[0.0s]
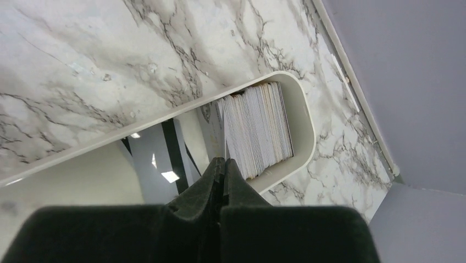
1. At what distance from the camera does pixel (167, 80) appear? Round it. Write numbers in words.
Twenty-five centimetres
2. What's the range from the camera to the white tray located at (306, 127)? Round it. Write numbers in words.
Twenty-seven centimetres
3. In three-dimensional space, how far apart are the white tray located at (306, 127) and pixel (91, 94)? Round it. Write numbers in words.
Twenty-two centimetres
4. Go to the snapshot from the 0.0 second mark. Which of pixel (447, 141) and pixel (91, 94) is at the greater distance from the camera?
Pixel (447, 141)
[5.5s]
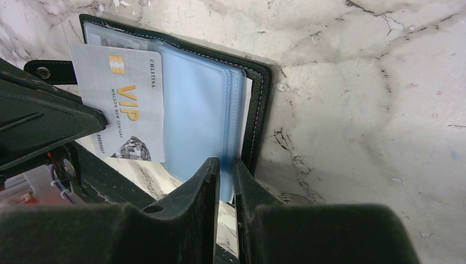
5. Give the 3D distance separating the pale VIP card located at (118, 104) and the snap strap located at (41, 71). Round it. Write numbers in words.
Nine centimetres
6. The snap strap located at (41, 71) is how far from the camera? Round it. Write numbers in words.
Nineteen centimetres
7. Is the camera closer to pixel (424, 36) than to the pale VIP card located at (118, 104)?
Yes
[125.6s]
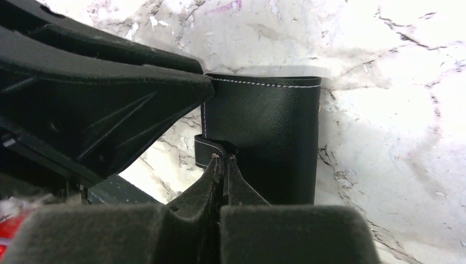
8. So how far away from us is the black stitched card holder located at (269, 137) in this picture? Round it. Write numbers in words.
Fourteen centimetres
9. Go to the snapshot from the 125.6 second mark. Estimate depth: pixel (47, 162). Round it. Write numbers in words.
Ten centimetres
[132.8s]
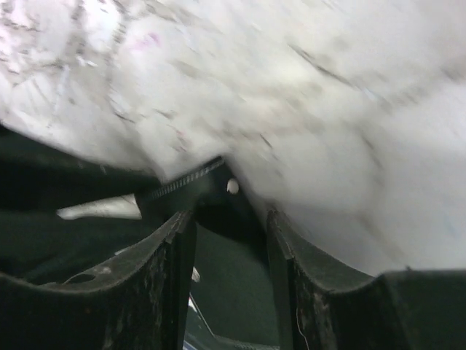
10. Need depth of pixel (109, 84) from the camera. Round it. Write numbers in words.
Nineteen centimetres
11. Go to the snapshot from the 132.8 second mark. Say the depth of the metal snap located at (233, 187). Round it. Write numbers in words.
Fifteen centimetres
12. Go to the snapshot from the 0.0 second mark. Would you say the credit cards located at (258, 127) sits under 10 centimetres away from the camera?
No
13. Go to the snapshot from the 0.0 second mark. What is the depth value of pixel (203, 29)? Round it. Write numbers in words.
Twenty-seven centimetres
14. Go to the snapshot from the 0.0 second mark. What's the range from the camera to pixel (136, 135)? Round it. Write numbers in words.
Twenty-four centimetres
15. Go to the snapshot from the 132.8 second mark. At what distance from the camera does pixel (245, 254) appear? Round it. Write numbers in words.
Sixteen centimetres
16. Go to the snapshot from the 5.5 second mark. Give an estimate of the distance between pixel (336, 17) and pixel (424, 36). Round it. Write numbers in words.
Three centimetres
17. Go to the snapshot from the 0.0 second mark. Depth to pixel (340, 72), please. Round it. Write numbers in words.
Thirty-nine centimetres
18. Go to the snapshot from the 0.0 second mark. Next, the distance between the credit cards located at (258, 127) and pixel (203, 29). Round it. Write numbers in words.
Thirteen centimetres
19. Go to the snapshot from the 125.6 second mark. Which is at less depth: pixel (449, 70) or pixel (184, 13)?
Pixel (449, 70)
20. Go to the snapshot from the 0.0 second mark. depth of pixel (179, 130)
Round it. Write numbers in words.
Twenty-six centimetres
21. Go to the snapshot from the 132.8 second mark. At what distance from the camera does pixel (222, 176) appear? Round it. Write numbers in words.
Fifteen centimetres
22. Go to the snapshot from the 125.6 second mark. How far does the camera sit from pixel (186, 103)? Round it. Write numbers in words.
Fourteen centimetres
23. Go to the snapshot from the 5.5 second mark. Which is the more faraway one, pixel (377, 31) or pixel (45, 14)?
Pixel (45, 14)
